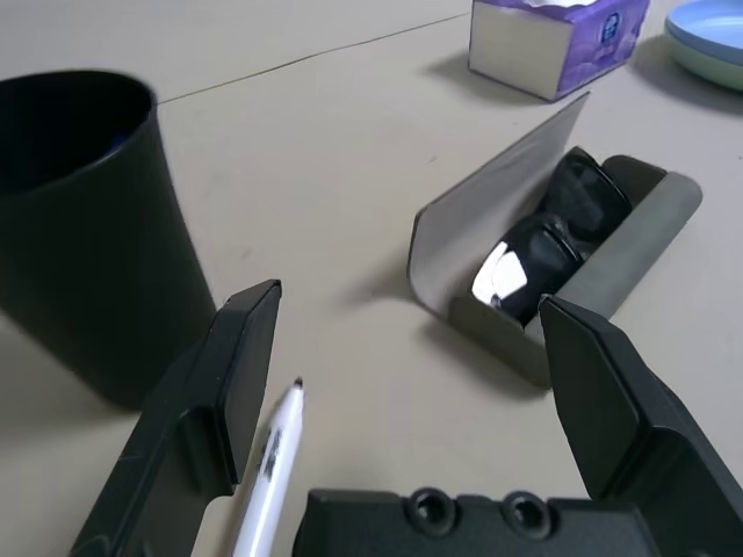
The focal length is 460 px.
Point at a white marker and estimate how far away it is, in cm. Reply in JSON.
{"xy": [264, 478], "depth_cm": 17.1}
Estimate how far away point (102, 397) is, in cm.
19.2
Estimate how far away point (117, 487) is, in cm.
6.4
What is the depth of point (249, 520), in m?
0.161
